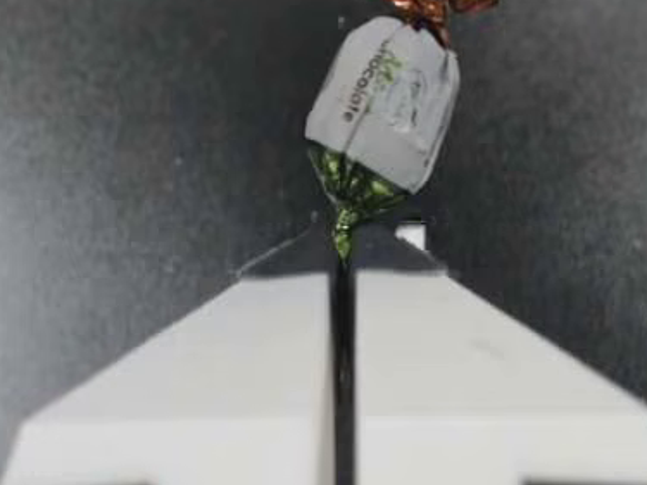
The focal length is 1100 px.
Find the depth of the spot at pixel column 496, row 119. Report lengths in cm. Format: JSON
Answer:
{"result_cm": 36.6}
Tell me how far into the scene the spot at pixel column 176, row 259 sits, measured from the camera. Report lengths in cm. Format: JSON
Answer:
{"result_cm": 35.1}
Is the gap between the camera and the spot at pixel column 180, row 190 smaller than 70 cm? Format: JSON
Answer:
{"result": true}
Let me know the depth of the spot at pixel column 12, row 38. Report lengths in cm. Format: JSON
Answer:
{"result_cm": 37.7}
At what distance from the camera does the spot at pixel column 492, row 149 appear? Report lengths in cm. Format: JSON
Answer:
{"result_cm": 36.2}
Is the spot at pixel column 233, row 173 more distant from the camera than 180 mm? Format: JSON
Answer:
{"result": true}
